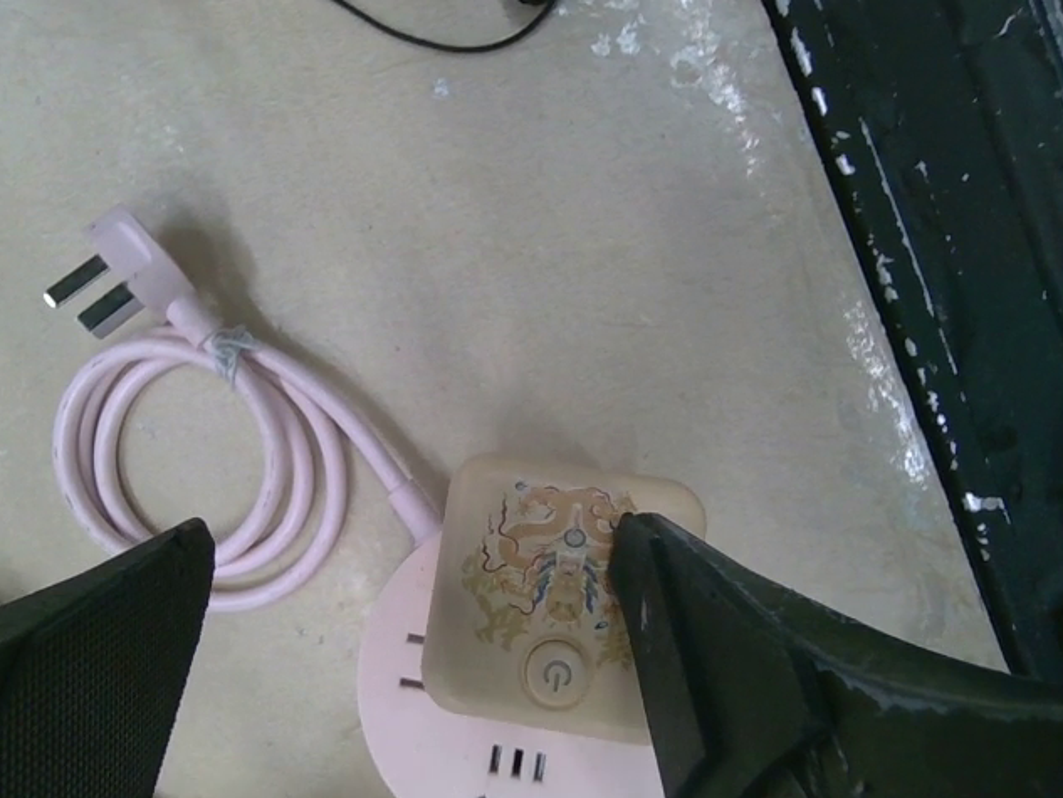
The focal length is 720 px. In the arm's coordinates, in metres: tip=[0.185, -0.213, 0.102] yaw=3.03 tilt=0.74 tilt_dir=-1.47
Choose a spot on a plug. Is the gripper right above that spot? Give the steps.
Plug: pixel (153, 286)
Spot straight below the gripper: (490, 448)
Offset right in the picture ~ -0.097 m
Offset up in the picture ~ 0.050 m
Picture right, in the arm's axes = (cos(yaw), sin(yaw)) = (cos(3.03), sin(3.03)) = (-0.994, 0.111)
Picture up, in the arm's axes = (-sin(yaw), cos(yaw)) = (-0.111, -0.994)
Move = offset right * picture right + offset up * picture up = -0.097 * (-0.994, 0.111) + 0.050 * (-0.111, -0.994) = (0.091, -0.060) m
New position = tip + move = (0.185, -0.213) + (0.091, -0.060) = (0.276, -0.273) m
Length of the move = sqrt(0.091**2 + (-0.060)**2) = 0.109 m
Lined up (within 0.02 m)? 0.109 >= 0.02, so no
